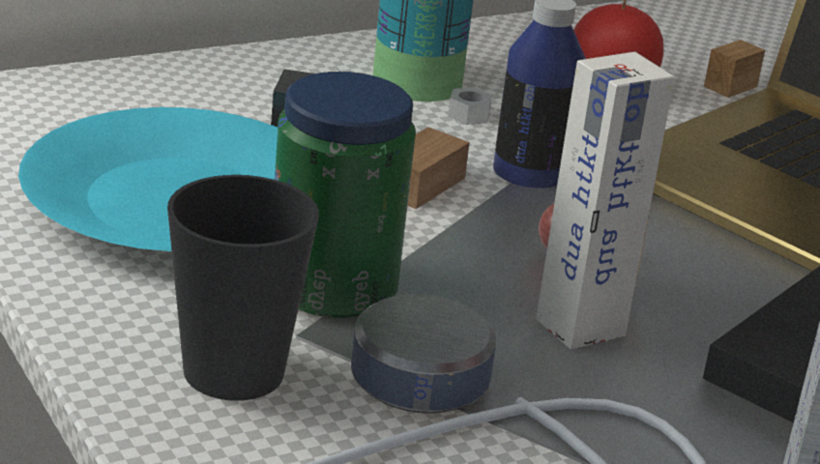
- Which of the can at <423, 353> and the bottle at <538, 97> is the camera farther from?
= bottle
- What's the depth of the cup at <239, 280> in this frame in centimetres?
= 93.0
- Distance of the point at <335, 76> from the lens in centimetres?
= 105.7
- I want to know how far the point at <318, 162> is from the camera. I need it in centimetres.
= 101.1
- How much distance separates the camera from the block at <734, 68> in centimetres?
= 143.5
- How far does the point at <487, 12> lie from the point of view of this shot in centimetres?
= 161.3
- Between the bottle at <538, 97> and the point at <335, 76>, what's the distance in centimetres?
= 21.5
